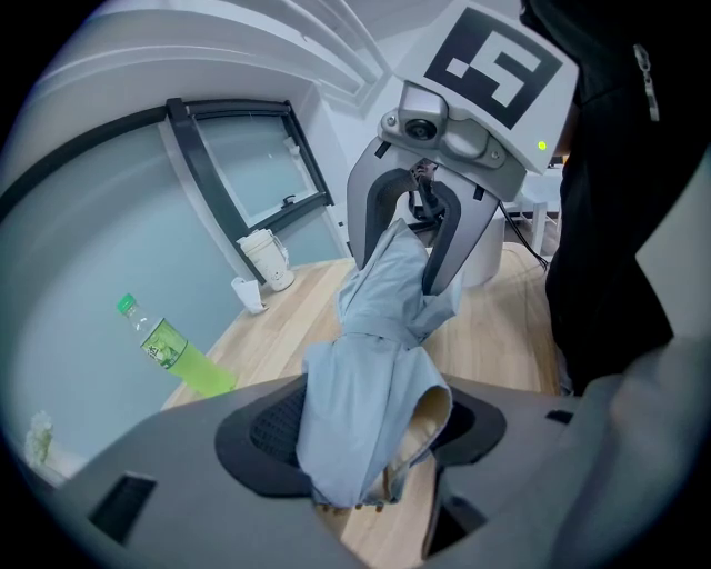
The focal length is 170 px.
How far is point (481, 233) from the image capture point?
97 mm

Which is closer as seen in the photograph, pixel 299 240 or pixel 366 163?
pixel 366 163

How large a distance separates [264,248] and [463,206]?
0.456 metres

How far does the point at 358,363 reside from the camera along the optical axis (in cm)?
9.4

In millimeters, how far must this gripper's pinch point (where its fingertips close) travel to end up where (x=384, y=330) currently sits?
26

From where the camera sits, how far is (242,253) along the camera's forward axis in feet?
2.495

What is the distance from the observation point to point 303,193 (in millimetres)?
1196

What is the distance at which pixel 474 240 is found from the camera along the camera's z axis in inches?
3.96

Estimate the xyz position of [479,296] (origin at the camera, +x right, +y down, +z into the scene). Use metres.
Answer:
(0.185, 0.013, 0.220)

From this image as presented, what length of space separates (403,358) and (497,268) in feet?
0.836

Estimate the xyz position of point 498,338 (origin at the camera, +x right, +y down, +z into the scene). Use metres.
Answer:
(0.171, 0.062, 0.162)

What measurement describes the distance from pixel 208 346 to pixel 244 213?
0.732 meters

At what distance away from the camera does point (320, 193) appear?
1262mm

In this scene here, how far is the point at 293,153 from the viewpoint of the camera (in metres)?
1.059

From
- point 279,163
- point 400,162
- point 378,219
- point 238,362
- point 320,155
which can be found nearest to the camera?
point 400,162

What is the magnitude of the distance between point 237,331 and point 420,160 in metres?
0.519

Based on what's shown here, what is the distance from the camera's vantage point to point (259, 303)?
40.4 cm

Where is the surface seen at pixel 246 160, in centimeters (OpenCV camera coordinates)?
(-67.6, -77.6, 76.1)

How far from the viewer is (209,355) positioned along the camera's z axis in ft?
1.152

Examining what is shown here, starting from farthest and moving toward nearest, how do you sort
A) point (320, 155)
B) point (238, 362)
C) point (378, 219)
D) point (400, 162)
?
1. point (320, 155)
2. point (238, 362)
3. point (378, 219)
4. point (400, 162)

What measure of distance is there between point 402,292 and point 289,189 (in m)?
1.302

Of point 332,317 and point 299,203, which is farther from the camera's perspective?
point 299,203

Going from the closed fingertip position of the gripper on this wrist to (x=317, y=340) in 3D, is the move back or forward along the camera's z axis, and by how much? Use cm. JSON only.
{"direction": "forward", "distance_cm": 16.3}

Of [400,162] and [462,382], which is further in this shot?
[400,162]

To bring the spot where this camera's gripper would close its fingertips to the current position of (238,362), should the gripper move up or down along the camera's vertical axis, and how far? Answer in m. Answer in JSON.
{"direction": "down", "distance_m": 0.106}

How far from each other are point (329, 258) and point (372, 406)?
1379 mm

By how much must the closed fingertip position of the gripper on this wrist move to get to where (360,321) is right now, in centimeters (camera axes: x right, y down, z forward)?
(-0.5, -2.9, 0.6)
